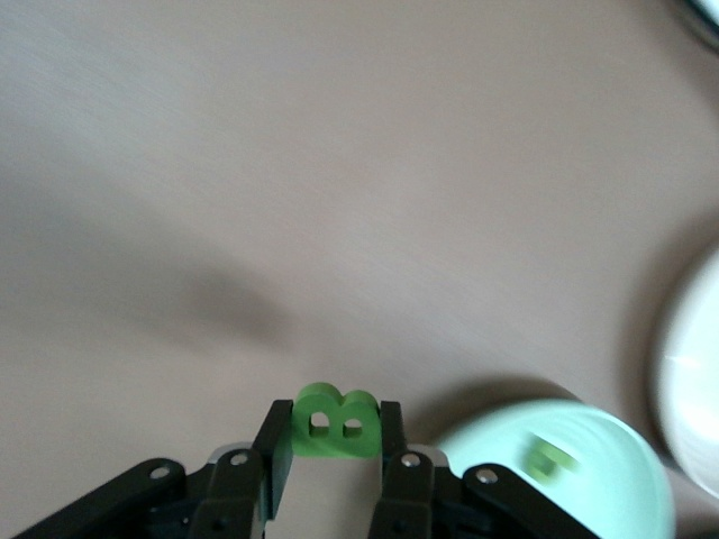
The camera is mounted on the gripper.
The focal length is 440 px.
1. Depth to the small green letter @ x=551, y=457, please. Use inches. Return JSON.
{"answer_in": 10.3}
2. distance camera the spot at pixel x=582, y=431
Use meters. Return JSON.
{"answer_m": 0.254}
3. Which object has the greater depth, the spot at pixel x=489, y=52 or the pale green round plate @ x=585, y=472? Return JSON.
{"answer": "pale green round plate @ x=585, y=472"}
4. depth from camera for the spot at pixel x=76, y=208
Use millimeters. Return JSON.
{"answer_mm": 193}
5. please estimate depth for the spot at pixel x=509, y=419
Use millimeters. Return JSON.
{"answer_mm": 249}
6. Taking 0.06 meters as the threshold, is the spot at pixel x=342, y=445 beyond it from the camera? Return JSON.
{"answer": true}
